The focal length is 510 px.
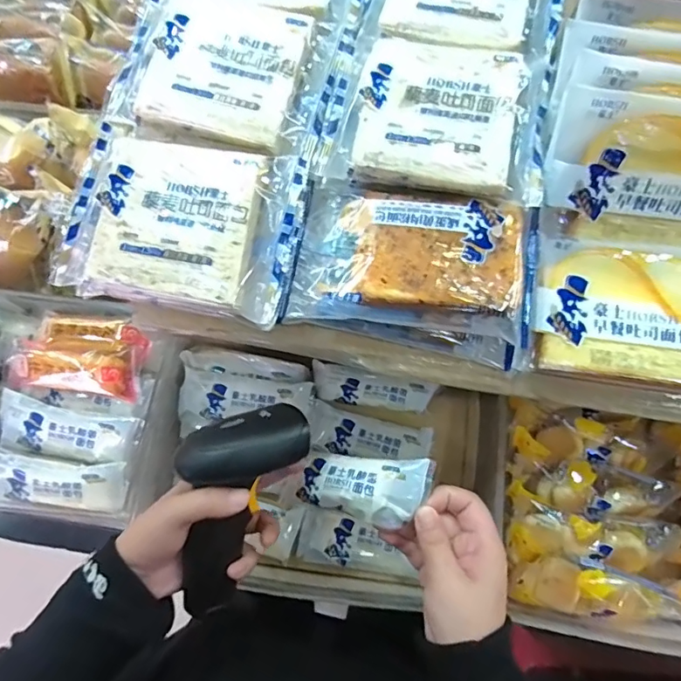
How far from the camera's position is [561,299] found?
0.33 metres

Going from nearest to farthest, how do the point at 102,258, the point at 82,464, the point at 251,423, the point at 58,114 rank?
1. the point at 102,258
2. the point at 251,423
3. the point at 82,464
4. the point at 58,114

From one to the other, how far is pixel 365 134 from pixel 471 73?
82mm

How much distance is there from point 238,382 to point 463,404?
218 millimetres

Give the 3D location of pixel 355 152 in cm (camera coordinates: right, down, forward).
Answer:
(1.0, -12.0, 32.6)

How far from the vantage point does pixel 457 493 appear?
1.153 ft

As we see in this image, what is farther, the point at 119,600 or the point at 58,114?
the point at 58,114

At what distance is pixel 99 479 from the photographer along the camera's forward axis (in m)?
0.43

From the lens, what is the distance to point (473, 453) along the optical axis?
0.48m

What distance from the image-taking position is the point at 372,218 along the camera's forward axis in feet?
1.09

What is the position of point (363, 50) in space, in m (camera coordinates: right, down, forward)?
(0.016, -0.202, 0.356)

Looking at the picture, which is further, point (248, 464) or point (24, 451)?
point (24, 451)

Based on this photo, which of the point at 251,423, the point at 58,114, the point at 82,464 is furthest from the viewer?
the point at 58,114

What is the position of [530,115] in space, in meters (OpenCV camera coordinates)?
(0.122, -0.145, 0.329)

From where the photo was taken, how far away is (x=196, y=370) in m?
0.48

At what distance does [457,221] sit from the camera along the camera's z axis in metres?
0.33

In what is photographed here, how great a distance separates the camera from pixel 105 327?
0.45m

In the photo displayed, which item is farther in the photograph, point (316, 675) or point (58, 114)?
point (58, 114)

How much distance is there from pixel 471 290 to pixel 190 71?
0.771 ft

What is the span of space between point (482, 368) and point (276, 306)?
5.59 inches

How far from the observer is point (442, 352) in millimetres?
346

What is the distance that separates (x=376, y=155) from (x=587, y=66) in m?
0.14

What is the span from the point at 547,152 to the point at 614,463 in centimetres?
26.4
